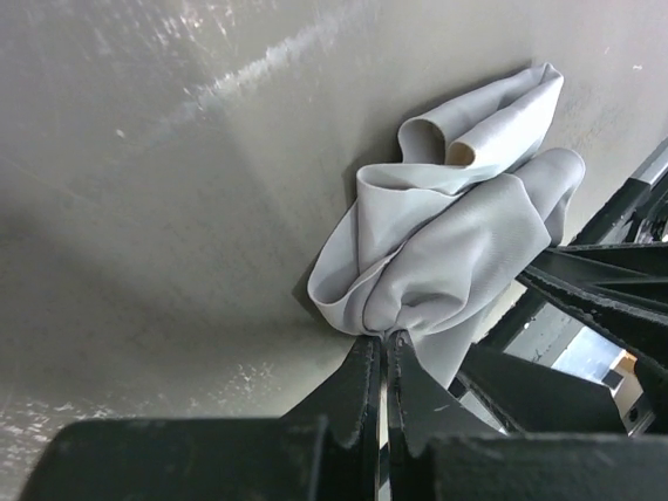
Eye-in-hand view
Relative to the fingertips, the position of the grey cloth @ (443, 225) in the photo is higher.
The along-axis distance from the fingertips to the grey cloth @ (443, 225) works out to 1.3 centimeters.
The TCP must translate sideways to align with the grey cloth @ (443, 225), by 1.6 centimeters right.
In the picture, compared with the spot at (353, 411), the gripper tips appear higher.
